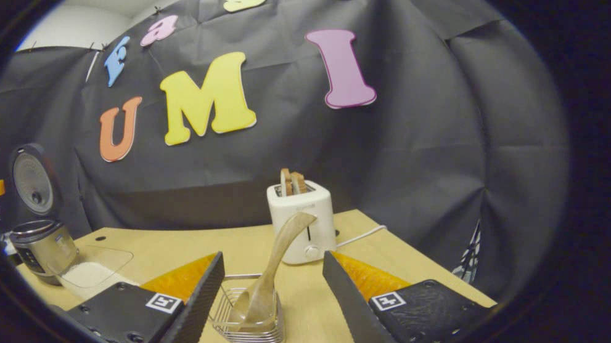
Input: Find the distance between the toaster at (322, 205) and the camera. Answer in inches.
Output: 15.3
Input: Estimate the distance between the camera and the surface at (240, 207). Answer in inches.
Output: 24.5
Input: Check whether the distance from the camera to the surface at (333, 121) is below 30 in. Return a boolean.
Output: True
Input: Distance of the surface at (243, 211) from the lens? Answer in inches.
Output: 24.6
Input: Depth of the surface at (410, 112) from the viewer? Answer in inches.
Output: 21.9
Input: What depth would a depth sensor at the camera report for the surface at (301, 81)? Answer in inches.
Output: 21.7
